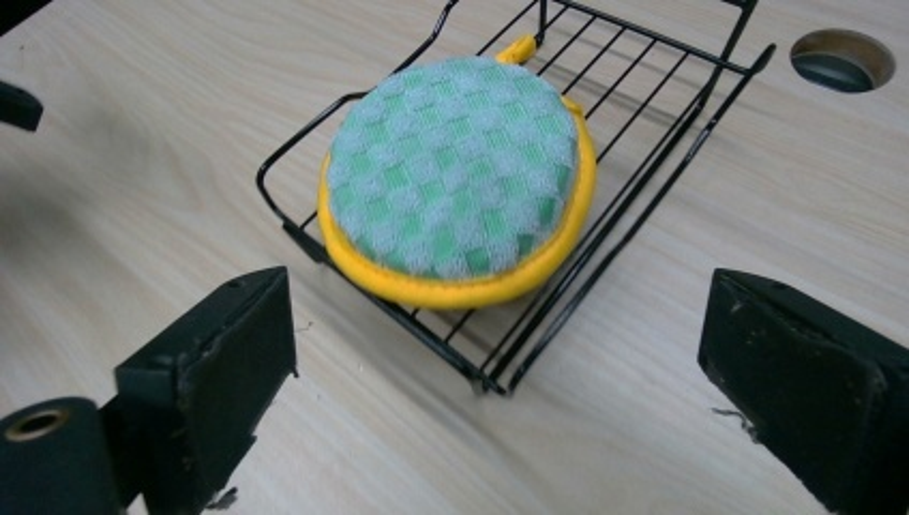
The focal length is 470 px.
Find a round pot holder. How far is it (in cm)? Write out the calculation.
Position in the image: (459, 166)
Edge pixels: (317, 213), (592, 156)
Apparent size = √((592 - 317)² + (213 - 156)²) = 281 px
True size ≈ 11.7 cm
Distance = focal length · true size / apparent size = 470 · 11.7 / 281 = 19.6 cm
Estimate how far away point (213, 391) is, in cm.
6.6
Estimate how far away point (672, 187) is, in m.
0.237
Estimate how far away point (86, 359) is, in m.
0.242
